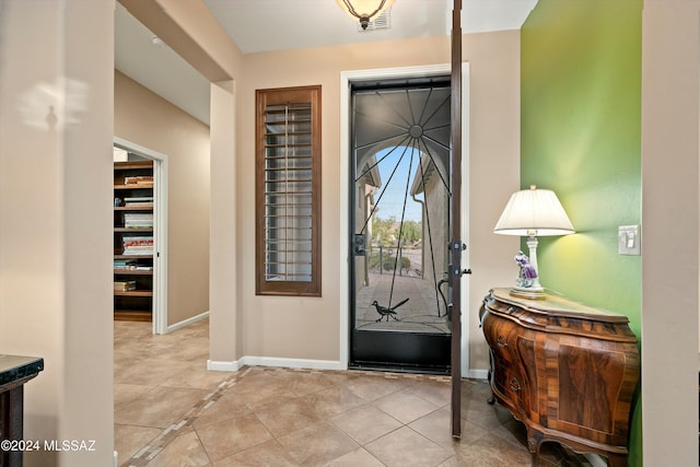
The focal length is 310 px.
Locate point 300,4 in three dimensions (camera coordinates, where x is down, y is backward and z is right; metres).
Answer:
(-1.69, -2.25, -0.37)

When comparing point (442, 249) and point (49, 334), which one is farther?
point (442, 249)

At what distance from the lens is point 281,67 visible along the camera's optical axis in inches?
110

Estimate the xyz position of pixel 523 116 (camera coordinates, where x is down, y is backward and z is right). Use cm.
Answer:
(-95, -247, 140)

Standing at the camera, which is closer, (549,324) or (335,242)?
(549,324)

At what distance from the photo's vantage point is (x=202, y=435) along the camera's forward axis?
1.80m

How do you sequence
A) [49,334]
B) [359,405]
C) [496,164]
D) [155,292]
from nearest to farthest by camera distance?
[49,334]
[359,405]
[496,164]
[155,292]

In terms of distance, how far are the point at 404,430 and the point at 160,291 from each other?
340 centimetres

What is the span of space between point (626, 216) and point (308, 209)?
216 cm

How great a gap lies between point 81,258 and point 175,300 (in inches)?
121

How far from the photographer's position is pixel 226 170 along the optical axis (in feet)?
8.86

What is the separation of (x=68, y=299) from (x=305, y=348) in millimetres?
1847

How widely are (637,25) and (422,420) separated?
7.55ft

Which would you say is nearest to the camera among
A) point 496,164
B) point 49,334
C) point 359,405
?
point 49,334

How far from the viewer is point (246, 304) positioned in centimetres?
284

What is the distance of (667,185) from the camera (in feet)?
1.80

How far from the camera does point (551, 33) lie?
2.04 metres

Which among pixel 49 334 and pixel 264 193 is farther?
pixel 264 193

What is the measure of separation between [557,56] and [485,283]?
168 cm

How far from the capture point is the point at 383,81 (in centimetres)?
275

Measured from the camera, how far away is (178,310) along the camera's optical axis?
4.10 m

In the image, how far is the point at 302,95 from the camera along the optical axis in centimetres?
278

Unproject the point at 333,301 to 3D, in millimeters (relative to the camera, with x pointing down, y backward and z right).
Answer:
(604, -2723, -151)
